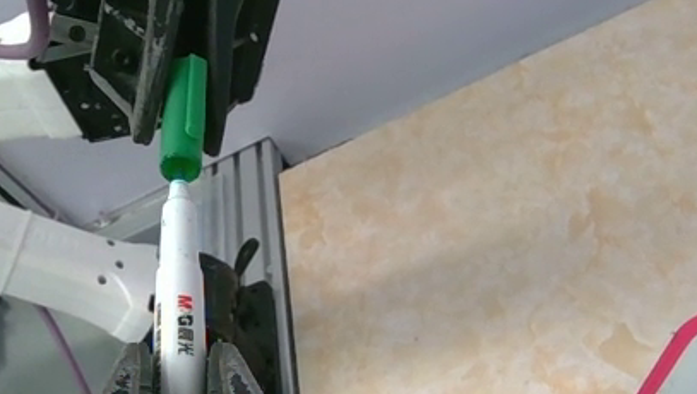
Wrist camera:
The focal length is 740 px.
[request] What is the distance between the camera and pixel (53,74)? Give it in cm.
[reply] About 36.4cm.
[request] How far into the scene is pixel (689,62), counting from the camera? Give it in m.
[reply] It's 0.673m away.
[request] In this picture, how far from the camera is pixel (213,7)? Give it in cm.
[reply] I'd say 21.5cm.
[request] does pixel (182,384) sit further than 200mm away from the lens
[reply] no
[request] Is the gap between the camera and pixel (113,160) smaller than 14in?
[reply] no
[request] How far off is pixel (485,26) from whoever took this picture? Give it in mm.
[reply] The depth is 801mm.
